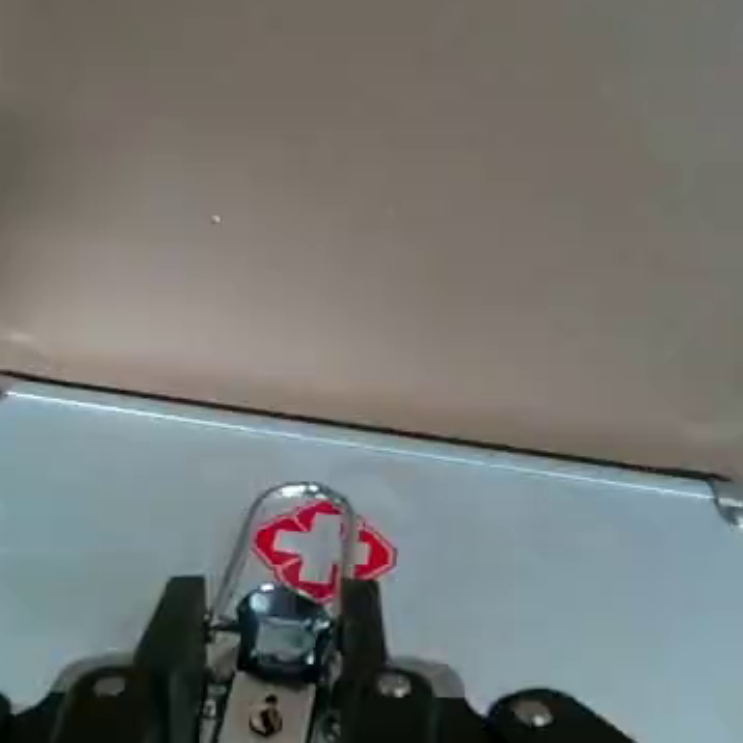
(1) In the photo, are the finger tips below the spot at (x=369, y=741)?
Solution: No.
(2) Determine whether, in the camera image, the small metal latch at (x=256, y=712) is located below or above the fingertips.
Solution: The small metal latch at (x=256, y=712) appears below the fingertips in the camera image.
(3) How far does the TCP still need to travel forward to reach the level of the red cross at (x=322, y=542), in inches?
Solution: It's 1.4 in.
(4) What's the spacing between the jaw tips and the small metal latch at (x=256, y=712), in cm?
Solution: About 1.8 cm from the small metal latch at (x=256, y=712).
